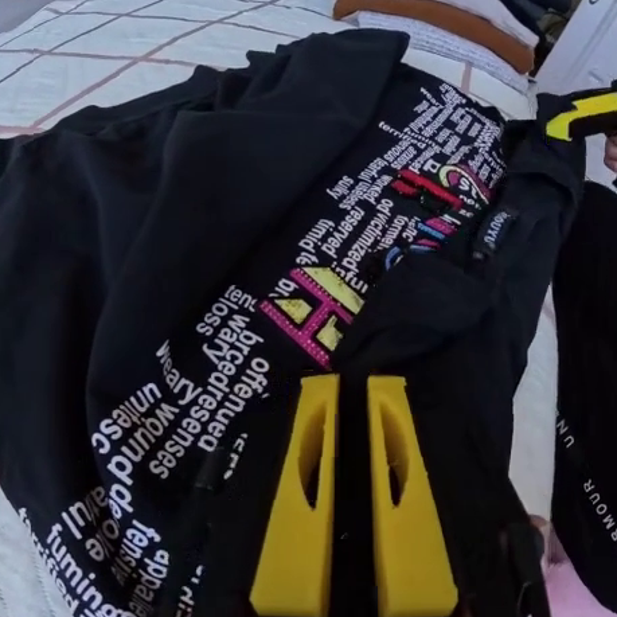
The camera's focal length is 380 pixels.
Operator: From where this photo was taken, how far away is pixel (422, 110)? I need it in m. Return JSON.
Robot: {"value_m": 0.402}
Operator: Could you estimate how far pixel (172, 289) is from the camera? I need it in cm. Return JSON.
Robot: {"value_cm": 18.1}
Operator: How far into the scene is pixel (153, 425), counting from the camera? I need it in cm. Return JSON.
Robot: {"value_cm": 15.5}
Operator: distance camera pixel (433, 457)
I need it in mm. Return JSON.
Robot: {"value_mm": 83}
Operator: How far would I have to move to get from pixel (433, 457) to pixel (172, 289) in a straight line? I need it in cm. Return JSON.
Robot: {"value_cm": 14.5}
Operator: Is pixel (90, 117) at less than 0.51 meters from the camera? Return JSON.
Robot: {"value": true}
